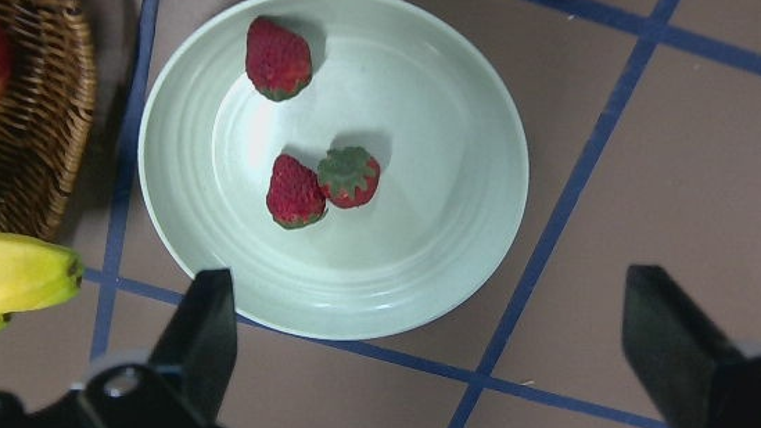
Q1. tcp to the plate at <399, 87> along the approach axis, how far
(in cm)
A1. Approximately 17 cm.

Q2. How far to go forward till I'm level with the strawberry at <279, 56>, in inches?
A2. Approximately 6 in.

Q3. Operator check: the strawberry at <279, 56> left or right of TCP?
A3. Left.

